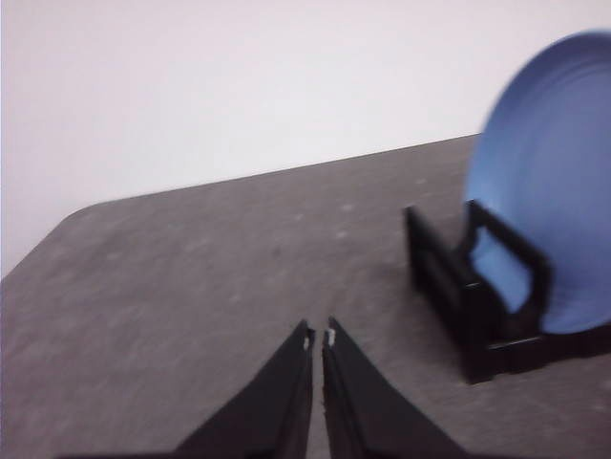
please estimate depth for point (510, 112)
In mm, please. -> 360 mm.
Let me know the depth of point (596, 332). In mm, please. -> 284 mm.
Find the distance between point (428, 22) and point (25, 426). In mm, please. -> 690 mm.
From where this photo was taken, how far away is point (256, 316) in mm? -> 399 mm.
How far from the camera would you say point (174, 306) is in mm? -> 437 mm.
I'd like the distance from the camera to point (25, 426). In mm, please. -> 328 mm.
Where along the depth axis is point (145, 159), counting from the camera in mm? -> 728 mm.
